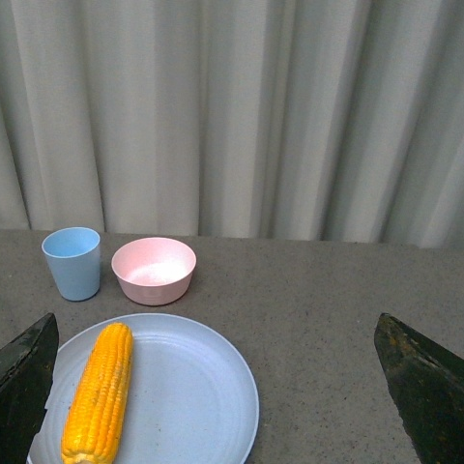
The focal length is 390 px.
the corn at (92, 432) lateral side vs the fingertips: Left
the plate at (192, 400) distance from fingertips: 33.2 centimetres
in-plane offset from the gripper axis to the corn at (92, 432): Left: 7.9 centimetres and down: 23.2 centimetres
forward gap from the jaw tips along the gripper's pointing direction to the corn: 11.8 centimetres
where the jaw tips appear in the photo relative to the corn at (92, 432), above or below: Above
